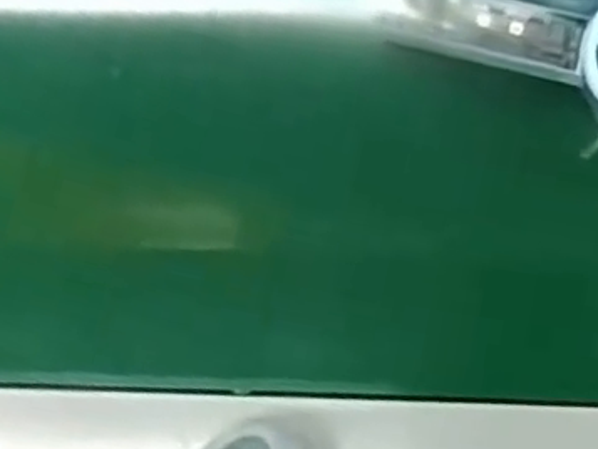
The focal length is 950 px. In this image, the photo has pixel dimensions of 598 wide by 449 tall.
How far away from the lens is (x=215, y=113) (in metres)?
1.103

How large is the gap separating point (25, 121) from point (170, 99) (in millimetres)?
198

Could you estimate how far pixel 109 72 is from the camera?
114.7cm

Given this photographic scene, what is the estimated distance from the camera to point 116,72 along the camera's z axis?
1.139 m

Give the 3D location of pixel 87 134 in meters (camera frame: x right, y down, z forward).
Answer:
(-0.248, -0.108, 1.184)

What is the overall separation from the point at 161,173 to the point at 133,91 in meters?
0.100

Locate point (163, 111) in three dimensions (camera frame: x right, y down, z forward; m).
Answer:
(-0.154, -0.131, 1.130)

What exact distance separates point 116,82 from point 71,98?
6.6cm

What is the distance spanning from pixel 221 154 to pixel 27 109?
259mm

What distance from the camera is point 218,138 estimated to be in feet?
3.633

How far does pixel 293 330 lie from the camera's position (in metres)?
1.175

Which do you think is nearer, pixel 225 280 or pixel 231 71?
pixel 231 71

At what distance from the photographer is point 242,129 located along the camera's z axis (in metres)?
1.094

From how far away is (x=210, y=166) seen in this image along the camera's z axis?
3.678 ft

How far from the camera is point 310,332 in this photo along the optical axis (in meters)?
1.166

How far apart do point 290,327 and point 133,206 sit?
0.790ft

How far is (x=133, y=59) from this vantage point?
1126 millimetres

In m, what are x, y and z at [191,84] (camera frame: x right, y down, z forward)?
(-0.119, -0.159, 1.103)

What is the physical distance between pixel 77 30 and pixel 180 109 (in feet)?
0.498
